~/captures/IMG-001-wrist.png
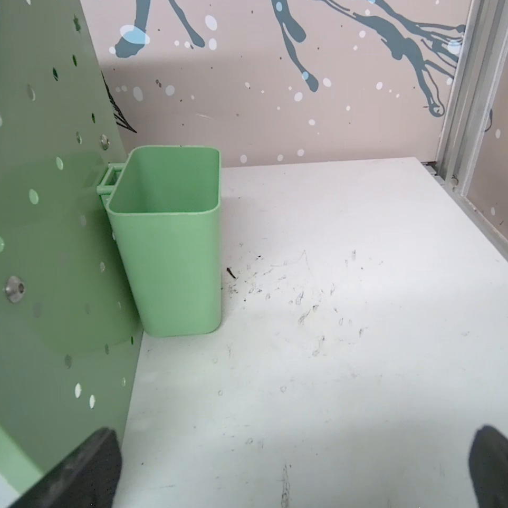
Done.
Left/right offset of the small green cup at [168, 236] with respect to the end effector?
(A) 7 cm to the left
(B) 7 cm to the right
A
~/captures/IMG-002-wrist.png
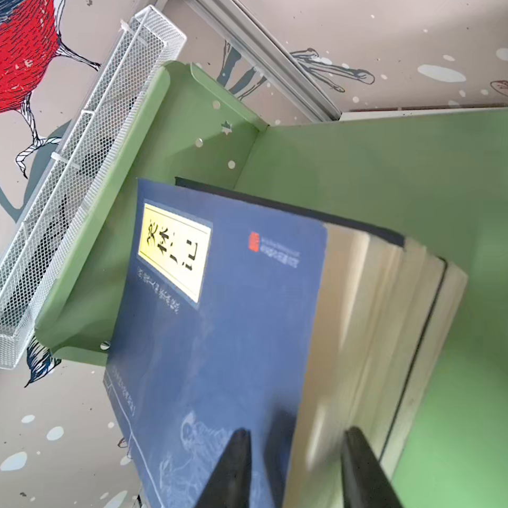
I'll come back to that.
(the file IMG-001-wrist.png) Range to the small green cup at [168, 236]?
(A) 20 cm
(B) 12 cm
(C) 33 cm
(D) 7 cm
A
